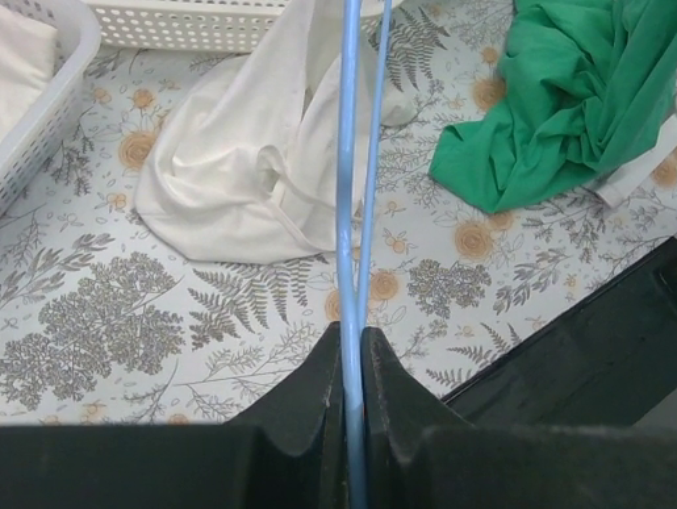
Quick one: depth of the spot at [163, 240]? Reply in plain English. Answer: Maybe 0.458 meters.
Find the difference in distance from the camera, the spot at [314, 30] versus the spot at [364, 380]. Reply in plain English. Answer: 0.369 meters, approximately.
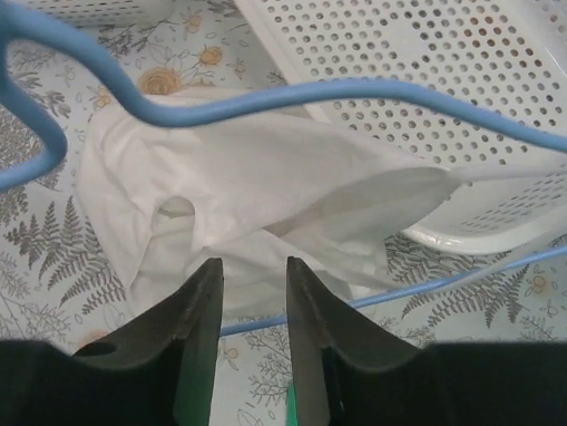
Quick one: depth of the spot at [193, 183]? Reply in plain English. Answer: Maybe 0.347 meters.
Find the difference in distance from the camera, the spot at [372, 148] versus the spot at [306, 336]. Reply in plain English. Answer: 0.138 meters, approximately.
